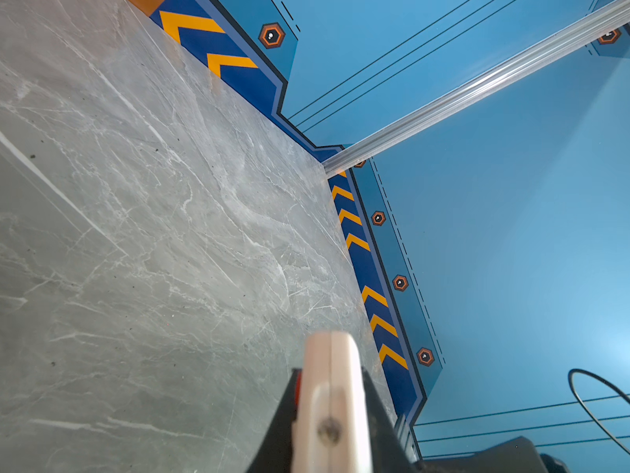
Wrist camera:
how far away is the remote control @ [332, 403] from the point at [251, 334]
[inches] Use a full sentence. The distance of the point at [251, 334] from the remote control @ [332, 403] is about 11.9 in.
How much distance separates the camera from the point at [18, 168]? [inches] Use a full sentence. From the look of it, the point at [18, 168] is 7.8 in from the camera.
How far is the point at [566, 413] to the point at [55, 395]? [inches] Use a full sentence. The Euclidean distance from the point at [566, 413] to the point at [55, 395] measures 34.9 in.
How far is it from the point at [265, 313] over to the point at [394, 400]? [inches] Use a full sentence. The distance separating the point at [265, 313] and the point at [394, 400] is roughly 22.4 in.
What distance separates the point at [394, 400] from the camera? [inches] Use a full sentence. The point at [394, 400] appears at a camera distance of 29.0 in.
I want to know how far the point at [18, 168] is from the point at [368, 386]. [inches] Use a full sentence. The point at [18, 168] and the point at [368, 386] are 10.6 in apart.
